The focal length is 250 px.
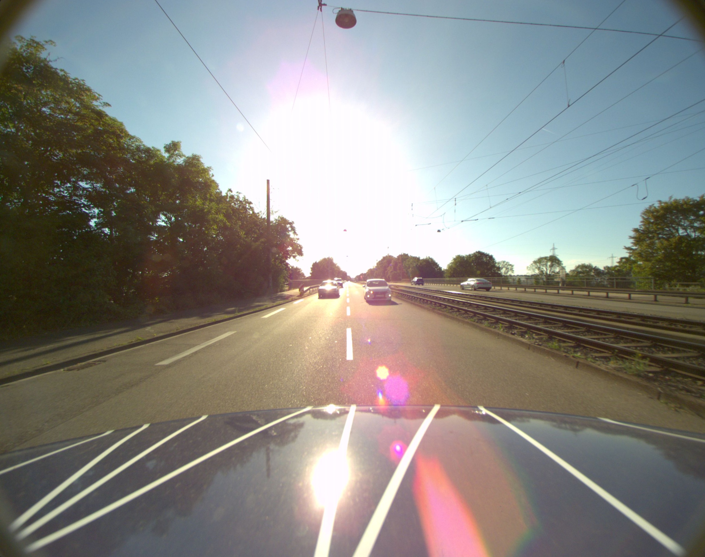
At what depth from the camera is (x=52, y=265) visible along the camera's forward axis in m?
7.67

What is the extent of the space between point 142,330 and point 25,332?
8.58ft

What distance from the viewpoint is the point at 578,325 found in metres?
7.19

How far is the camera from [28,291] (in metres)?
7.18

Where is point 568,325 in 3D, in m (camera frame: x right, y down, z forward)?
(6.50, 1.34, 7.49)

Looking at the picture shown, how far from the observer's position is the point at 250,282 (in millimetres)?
19734

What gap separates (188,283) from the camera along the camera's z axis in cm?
1538

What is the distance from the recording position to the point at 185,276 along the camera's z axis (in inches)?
584

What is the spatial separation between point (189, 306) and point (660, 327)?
741 inches

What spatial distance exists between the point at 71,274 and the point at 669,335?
669 inches

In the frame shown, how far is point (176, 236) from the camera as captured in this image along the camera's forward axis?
1564cm

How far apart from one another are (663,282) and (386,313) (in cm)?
2425

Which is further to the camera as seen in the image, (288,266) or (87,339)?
(288,266)

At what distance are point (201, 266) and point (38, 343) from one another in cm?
934

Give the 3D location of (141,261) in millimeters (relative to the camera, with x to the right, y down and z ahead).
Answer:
(-11880, -1089, 13852)

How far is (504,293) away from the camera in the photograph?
2496 centimetres

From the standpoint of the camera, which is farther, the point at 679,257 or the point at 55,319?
the point at 679,257

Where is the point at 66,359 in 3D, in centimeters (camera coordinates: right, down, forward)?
(-622, 170, 536)

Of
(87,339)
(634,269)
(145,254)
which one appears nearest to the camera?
(87,339)

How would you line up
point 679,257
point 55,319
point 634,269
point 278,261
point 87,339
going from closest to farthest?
point 87,339 < point 55,319 < point 679,257 < point 634,269 < point 278,261

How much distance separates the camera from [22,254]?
23.1ft

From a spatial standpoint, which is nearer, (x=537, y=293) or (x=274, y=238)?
(x=537, y=293)

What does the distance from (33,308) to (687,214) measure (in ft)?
122
